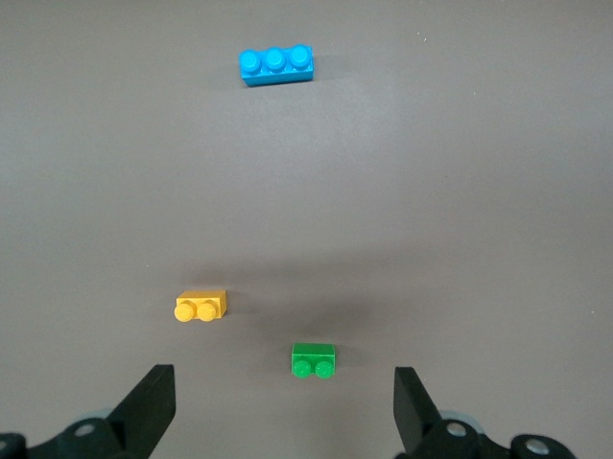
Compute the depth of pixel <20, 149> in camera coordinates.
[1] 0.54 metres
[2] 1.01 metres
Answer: 1
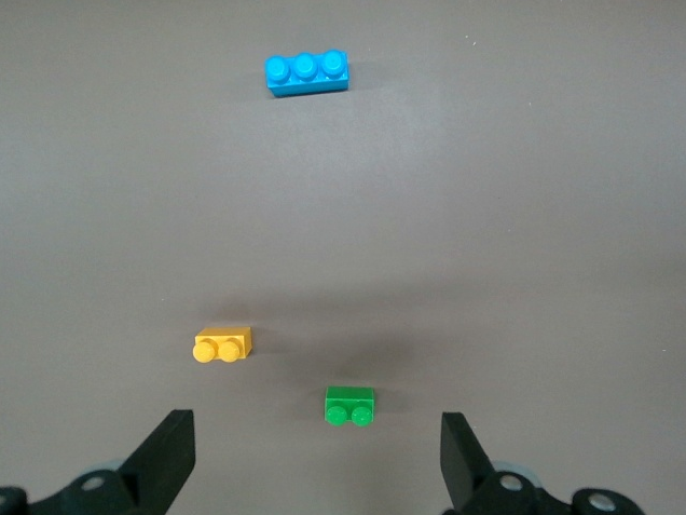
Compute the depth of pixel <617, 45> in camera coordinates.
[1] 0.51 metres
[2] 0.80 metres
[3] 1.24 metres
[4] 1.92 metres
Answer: 1
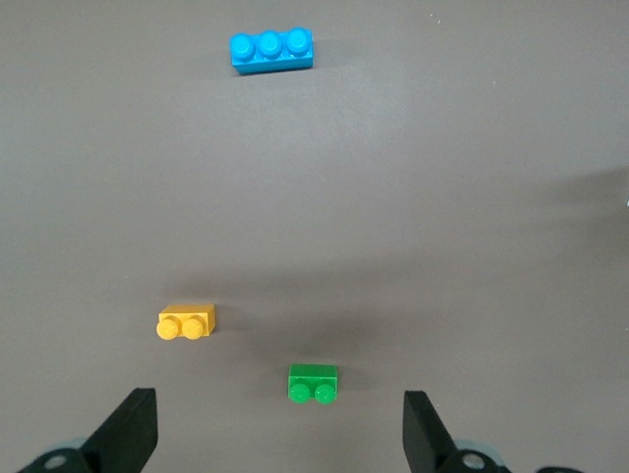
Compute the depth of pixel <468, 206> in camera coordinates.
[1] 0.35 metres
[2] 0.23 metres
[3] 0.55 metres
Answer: 3
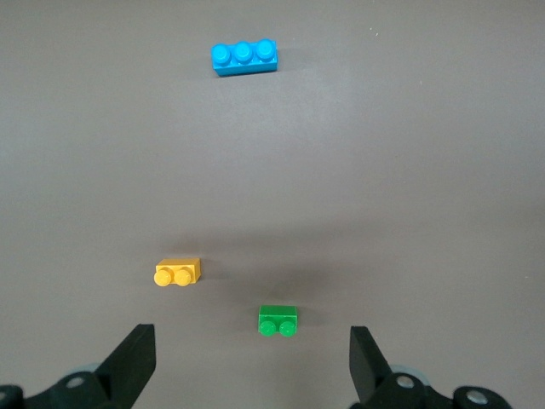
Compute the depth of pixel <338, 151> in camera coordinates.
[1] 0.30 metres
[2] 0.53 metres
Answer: 2
